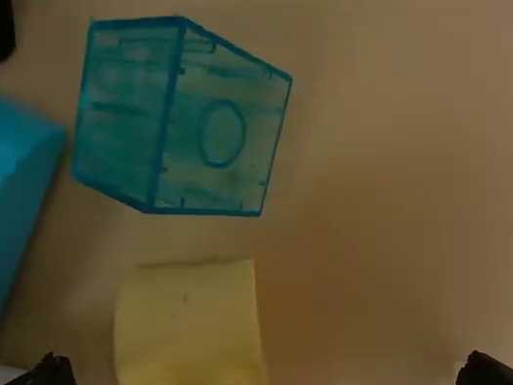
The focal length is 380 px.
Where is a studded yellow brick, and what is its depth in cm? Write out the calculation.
Pixel: (189, 329)
Edges: (117, 376), (264, 364)
Size in pixels = √((264 - 117)² + (376 - 364)²) = 147 px
Actual size ≈ 3.6 cm
Depth = focal length · actual size / size in pixels = 380 · 3.6 / 147 = 9.3 cm
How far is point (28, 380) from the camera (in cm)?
7.7
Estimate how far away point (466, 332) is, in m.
0.103
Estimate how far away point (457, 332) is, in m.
0.104
